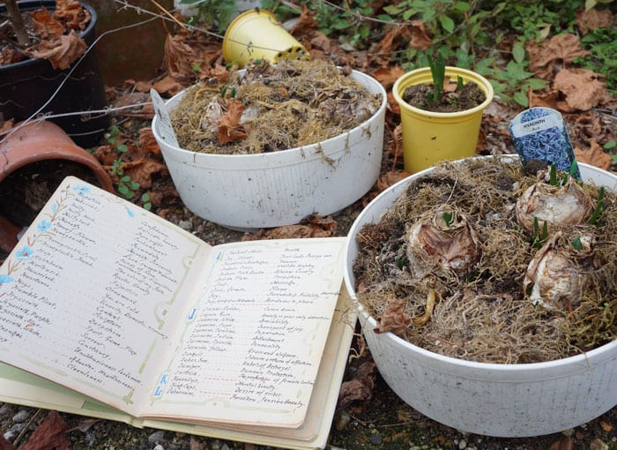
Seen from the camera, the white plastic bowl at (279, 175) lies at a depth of 88 centimeters.
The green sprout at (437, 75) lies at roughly 91 centimeters from the camera.
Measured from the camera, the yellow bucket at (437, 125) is 91 centimeters away.
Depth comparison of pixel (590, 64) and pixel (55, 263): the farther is pixel (590, 64).
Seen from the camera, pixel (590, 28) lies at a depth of 113 centimeters.
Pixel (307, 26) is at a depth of 122 centimeters.
